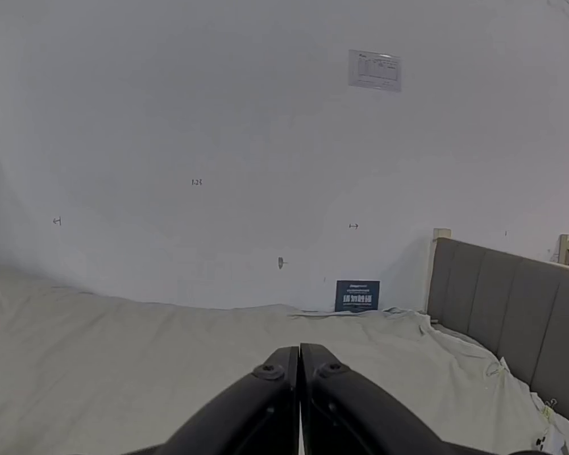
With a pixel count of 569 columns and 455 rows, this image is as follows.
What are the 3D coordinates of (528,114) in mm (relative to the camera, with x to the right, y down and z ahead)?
(1183, -540, 1207)

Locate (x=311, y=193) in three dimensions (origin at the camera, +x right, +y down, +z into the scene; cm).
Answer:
(10.3, -12.8, 121.2)

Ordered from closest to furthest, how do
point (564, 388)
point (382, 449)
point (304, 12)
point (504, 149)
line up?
point (382, 449)
point (564, 388)
point (304, 12)
point (504, 149)

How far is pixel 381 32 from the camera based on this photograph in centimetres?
115.8

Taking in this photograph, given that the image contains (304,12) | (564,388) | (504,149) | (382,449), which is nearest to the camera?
(382,449)

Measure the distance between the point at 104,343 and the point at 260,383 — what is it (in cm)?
86.2

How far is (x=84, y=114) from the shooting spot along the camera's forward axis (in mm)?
1156

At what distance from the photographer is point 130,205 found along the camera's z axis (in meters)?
1.194

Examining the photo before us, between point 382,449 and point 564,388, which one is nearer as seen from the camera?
point 382,449

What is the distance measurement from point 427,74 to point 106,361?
4.949 ft

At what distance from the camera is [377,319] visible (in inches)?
42.56

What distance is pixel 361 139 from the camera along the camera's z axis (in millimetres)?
1200

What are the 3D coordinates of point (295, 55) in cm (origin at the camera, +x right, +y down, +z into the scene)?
(3.8, -67.9, 116.1)

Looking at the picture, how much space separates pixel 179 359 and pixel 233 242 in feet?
1.808

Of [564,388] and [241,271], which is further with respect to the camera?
[241,271]

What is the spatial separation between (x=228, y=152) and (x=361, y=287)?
736 millimetres

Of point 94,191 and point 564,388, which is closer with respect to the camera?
point 564,388

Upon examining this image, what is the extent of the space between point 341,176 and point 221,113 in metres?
0.521

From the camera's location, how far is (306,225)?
1.221m

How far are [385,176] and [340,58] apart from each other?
1.680 feet

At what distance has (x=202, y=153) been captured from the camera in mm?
1187

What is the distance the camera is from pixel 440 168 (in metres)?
1.219

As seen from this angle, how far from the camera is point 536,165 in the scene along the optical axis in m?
1.232
